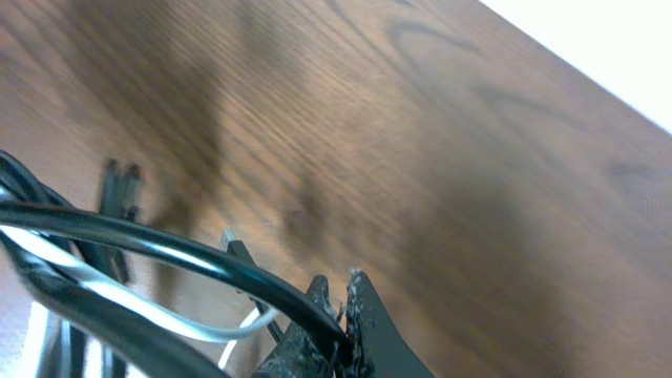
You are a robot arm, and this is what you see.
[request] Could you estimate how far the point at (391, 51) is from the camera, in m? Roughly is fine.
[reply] 0.31 meters.
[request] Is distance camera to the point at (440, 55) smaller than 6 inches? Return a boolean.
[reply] false
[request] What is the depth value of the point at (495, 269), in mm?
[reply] The camera is 256 millimeters from the point at (495, 269).
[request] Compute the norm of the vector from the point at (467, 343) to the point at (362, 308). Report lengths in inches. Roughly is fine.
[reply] Roughly 8 inches.
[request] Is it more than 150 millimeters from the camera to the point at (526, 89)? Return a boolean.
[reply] true
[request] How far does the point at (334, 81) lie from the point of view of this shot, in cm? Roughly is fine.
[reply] The depth is 29 centimeters.
